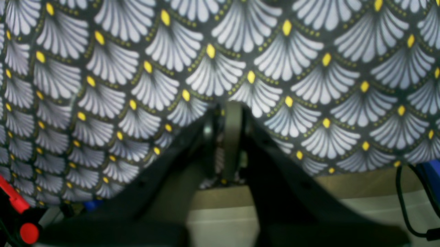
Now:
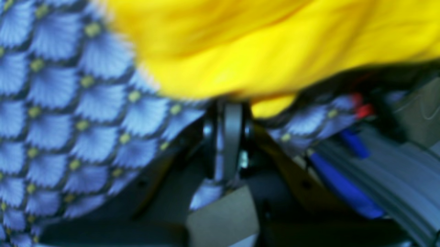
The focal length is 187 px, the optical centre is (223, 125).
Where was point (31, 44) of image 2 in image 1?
out of view
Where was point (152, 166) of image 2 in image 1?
on the gripper
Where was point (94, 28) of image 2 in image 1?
out of view
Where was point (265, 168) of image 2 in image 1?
on the gripper
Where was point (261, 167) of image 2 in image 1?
on the gripper
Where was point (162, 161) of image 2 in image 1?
on the gripper
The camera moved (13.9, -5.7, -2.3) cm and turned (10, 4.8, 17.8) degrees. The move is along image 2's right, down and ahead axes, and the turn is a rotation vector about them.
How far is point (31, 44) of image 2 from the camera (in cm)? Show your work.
Match in image 1: out of view, so can't triangulate
Depth by eye ≈ 9.5 cm
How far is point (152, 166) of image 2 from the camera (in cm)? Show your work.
Match in image 1: it moves with the camera, so can't triangulate
Depth by eye ≈ 7.0 cm
